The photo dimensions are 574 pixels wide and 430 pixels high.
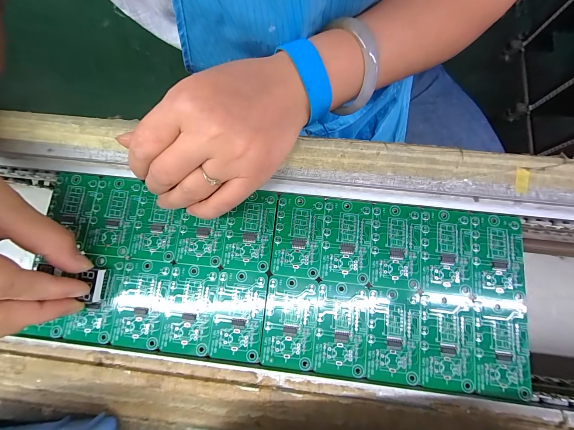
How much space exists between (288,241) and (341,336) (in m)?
0.077

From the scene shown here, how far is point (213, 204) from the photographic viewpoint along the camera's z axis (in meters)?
0.160

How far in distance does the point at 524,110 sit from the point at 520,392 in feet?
3.426

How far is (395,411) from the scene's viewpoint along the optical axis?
15.4 cm

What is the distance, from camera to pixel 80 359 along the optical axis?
0.170 metres

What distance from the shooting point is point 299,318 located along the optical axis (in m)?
0.175

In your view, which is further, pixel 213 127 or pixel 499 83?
pixel 499 83

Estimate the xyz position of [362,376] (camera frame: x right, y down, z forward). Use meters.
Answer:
(0.052, 0.111, 0.166)

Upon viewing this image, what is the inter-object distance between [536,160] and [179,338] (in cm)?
29.4

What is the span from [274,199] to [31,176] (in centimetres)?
20.8

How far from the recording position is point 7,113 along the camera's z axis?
0.203 m

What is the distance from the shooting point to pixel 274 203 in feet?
0.626

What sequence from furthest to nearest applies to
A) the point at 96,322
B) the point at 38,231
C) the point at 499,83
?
the point at 499,83, the point at 96,322, the point at 38,231

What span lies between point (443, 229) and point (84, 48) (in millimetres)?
1579

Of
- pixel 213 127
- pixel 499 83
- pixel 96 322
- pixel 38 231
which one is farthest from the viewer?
pixel 499 83

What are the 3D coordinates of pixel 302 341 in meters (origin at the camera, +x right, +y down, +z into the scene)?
(0.011, 0.089, 0.172)

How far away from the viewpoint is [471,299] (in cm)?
17.2

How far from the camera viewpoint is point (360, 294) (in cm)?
17.6

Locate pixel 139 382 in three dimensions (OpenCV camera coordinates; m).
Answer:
(-0.099, 0.112, 0.163)

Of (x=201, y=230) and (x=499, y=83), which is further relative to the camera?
(x=499, y=83)

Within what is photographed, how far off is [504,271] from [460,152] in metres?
0.092

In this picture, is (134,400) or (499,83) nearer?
(134,400)

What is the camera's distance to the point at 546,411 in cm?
15.5
